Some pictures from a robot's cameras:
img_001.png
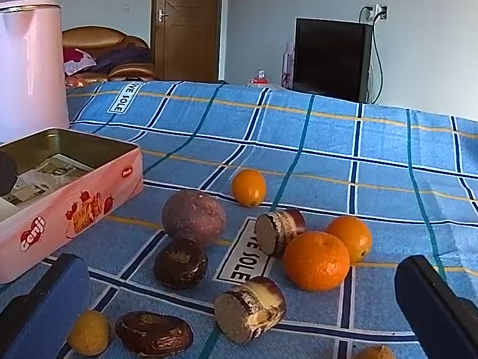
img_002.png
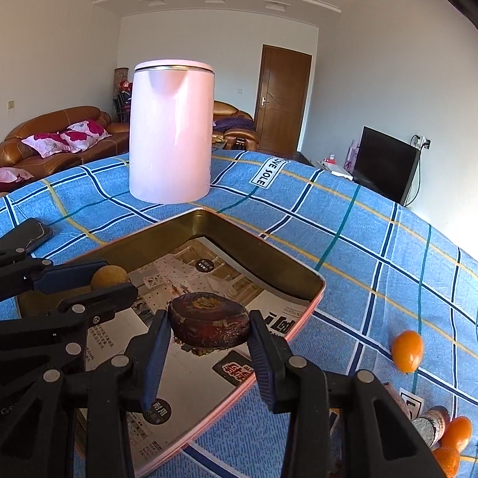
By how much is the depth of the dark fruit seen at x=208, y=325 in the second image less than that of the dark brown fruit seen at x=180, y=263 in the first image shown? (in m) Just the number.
0.140
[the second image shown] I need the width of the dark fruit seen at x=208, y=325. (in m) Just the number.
0.036
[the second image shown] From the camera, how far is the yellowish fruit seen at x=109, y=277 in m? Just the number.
0.144
